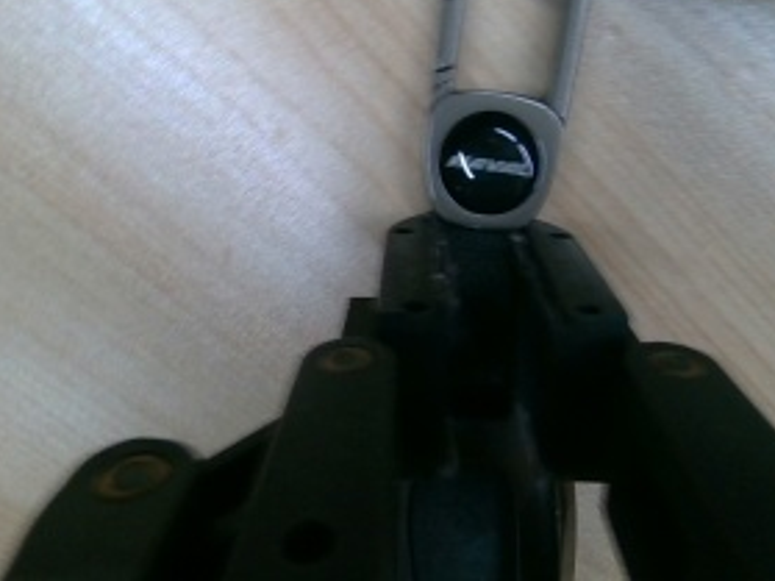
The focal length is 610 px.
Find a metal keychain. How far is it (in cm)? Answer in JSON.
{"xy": [493, 145], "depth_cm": 8.1}
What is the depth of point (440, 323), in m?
0.072
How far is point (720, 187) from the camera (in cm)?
10.1
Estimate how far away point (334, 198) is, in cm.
10.3
